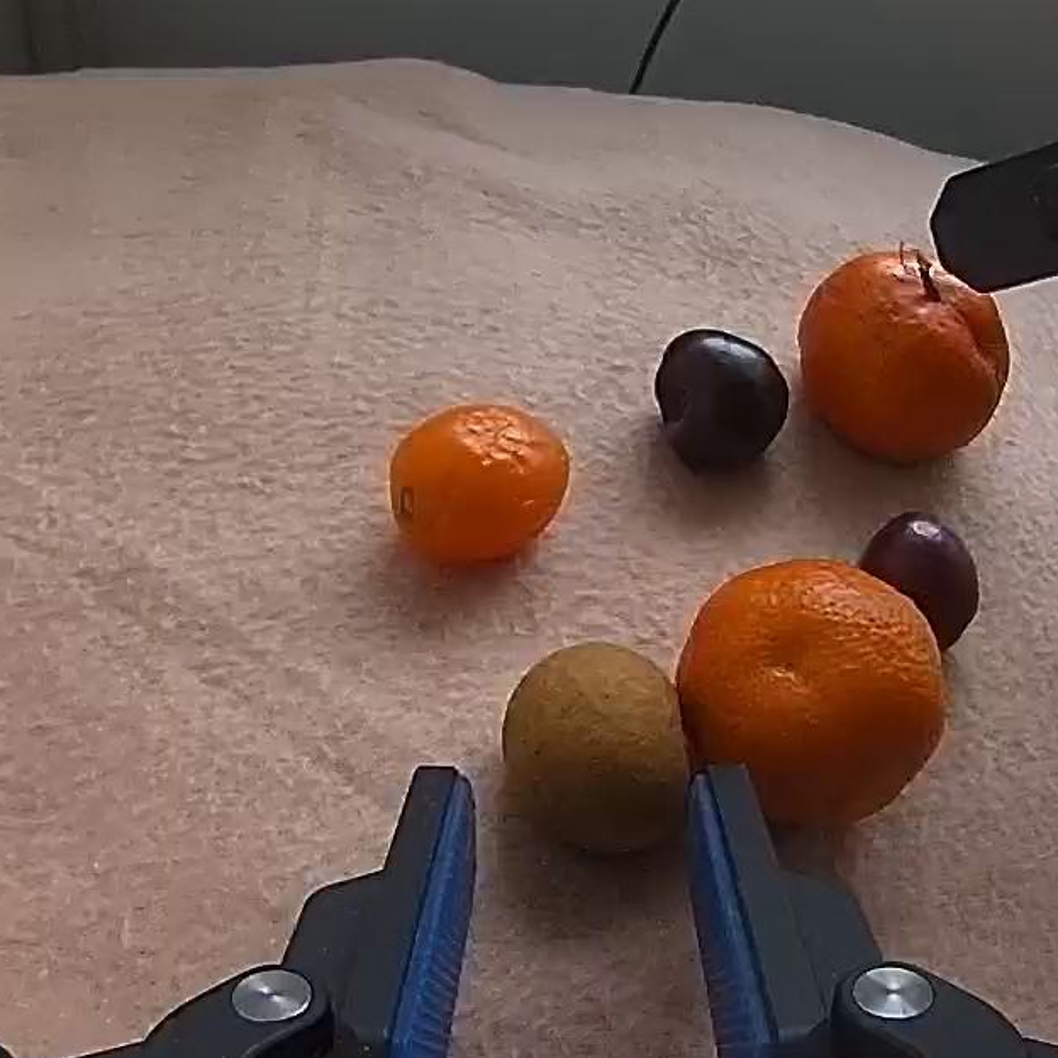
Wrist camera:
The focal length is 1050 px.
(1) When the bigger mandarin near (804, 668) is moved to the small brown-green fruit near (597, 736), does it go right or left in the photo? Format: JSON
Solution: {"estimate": "left"}
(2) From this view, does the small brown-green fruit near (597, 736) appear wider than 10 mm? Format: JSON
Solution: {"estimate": true}
